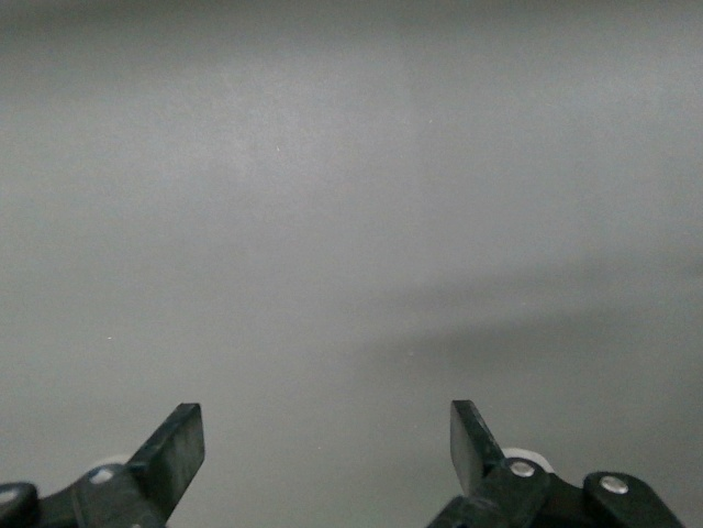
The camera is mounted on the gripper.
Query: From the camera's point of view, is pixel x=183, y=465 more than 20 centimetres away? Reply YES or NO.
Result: NO
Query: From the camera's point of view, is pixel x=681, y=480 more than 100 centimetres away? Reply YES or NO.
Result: NO
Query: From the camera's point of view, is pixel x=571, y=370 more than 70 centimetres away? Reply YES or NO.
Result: NO
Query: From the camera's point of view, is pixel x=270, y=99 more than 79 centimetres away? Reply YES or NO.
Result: NO
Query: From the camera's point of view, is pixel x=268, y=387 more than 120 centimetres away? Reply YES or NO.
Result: NO
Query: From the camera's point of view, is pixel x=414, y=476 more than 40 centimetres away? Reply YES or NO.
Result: YES
